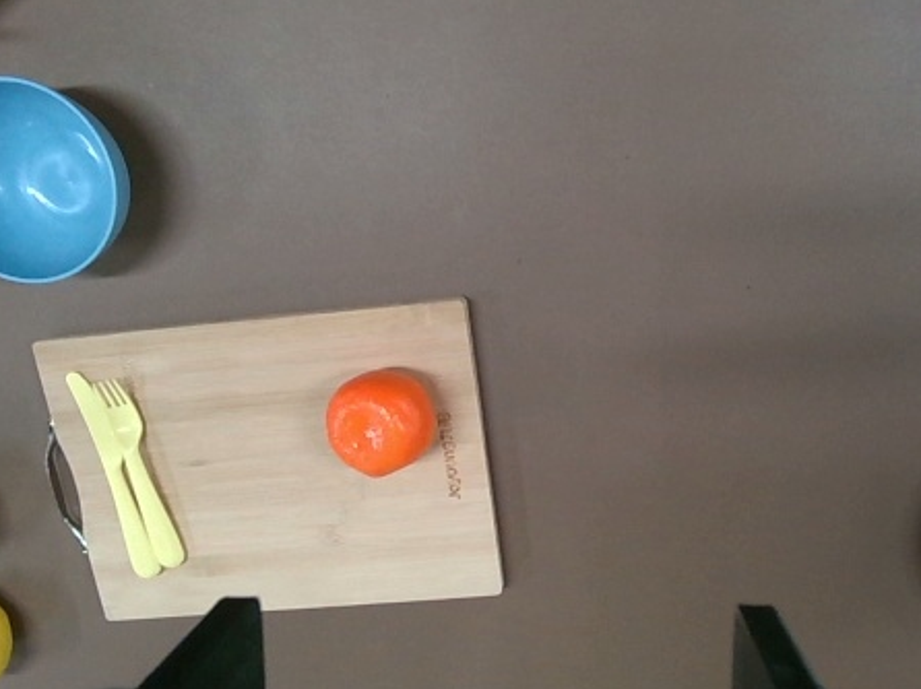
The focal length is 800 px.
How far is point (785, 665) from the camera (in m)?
0.126
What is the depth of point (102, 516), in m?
0.630
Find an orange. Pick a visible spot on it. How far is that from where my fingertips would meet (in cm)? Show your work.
Where the fingertips would meet: pixel (499, 649), depth ≈ 16.4 cm
Orange: pixel (380, 411), depth ≈ 53.1 cm
Ahead = object depth − fingertip depth = 53.1 − 16.4 = 36.7 cm
Right of the fingertips ≈ -10.1 cm
Down from the fingertips ≈ -2.0 cm
Total distance = √(ahead² + right² + down²) = √(36.7² + (-10.1)² + (-2.0)²) = 38.1 cm
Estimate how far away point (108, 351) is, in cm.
59.6
